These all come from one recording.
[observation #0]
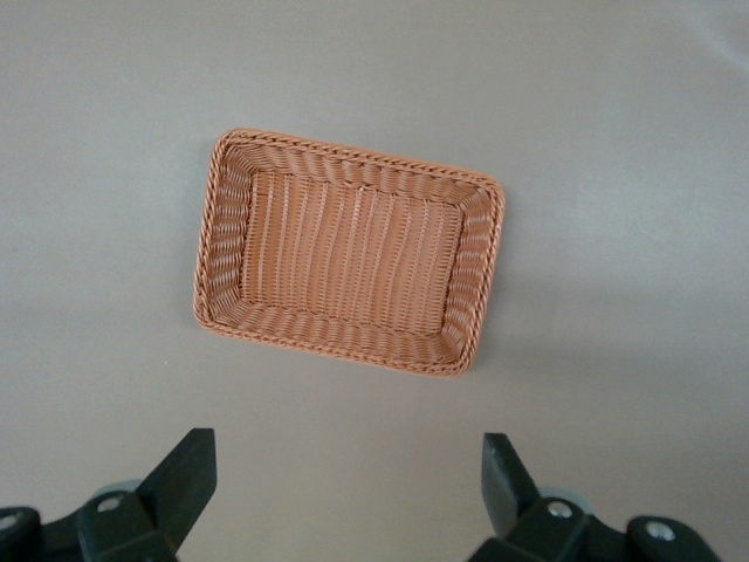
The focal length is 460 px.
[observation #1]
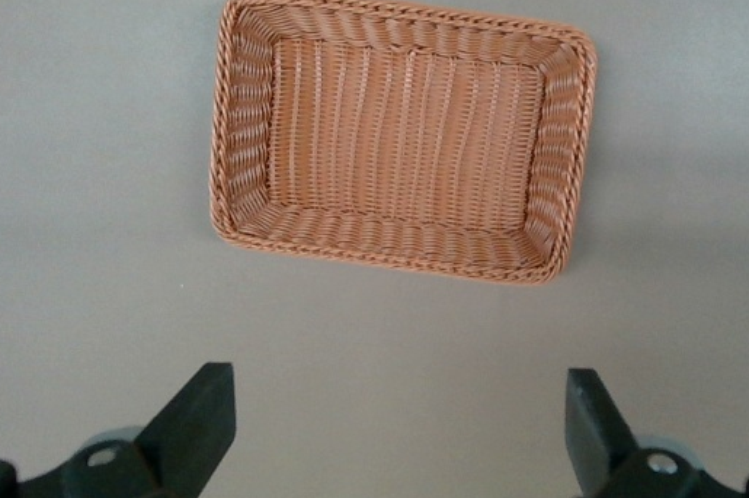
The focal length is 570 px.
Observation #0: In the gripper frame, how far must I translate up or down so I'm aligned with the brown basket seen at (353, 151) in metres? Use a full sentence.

On the wrist cam picture, the brown basket seen at (353, 151) is away from where the fingers aim, vertically, by 0.185 m up.

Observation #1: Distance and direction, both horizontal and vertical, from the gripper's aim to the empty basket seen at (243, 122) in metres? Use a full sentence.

Lining the jaws up with the empty basket seen at (243, 122) requires a translation of 0.178 m left and 0.090 m up.

